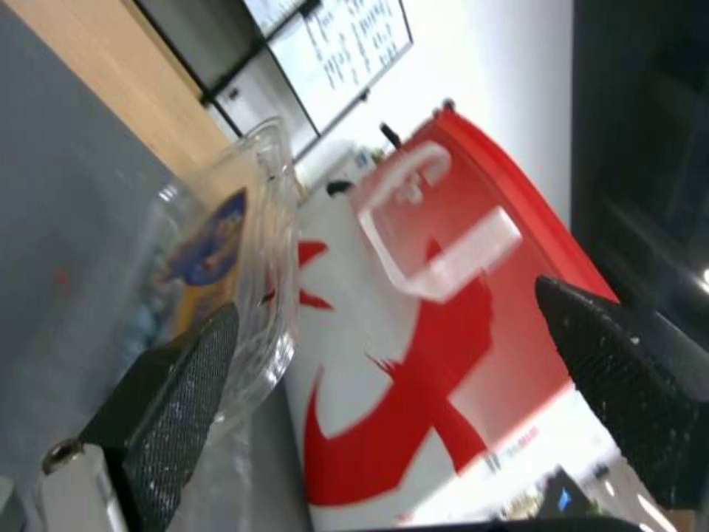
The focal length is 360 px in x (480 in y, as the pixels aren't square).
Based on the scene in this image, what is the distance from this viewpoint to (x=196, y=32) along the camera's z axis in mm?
2358

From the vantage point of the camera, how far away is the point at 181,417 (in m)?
0.083

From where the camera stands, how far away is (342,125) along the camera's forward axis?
9.847ft

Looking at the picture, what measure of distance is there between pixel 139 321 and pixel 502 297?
0.274 m

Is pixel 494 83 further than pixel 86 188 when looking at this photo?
Yes

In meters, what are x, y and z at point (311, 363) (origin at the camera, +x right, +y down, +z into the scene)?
(-0.044, 0.073, 0.369)

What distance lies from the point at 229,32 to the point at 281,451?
2596 millimetres

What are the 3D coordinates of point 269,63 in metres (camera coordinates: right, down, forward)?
(-0.614, -1.109, 2.574)

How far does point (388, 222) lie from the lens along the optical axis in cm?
37.1

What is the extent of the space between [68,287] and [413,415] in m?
0.252

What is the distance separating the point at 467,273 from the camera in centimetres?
27.8

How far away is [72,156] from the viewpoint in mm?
258

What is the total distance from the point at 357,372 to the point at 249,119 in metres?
2.684

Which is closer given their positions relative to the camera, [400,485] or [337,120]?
[400,485]

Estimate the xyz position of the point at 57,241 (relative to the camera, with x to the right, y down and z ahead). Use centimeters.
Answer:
(-17.9, -1.2, 21.3)

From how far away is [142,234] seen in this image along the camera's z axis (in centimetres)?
29.2

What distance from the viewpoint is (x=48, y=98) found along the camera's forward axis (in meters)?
0.265

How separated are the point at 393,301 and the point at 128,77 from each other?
354 millimetres

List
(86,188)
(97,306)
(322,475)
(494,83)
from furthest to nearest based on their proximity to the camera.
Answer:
1. (494,83)
2. (322,475)
3. (86,188)
4. (97,306)

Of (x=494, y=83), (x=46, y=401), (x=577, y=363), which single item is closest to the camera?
(x=577, y=363)

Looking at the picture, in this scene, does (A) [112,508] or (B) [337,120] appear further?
(B) [337,120]

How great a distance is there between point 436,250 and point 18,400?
11.56 inches

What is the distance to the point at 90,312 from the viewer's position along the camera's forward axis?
8.32 inches
